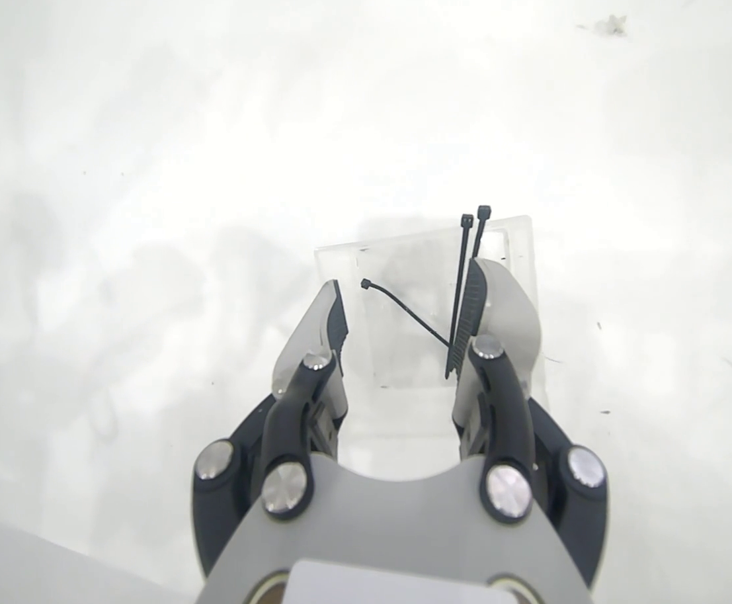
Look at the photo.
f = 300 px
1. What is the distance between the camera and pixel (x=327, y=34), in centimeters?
about 15.4 cm
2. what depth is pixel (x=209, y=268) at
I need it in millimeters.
about 204 mm
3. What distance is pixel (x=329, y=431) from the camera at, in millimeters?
about 89 mm
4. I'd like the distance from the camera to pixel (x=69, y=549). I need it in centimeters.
about 29.3 cm
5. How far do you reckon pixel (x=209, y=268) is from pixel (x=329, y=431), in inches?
about 6.2 in
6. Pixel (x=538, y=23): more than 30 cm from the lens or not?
nope
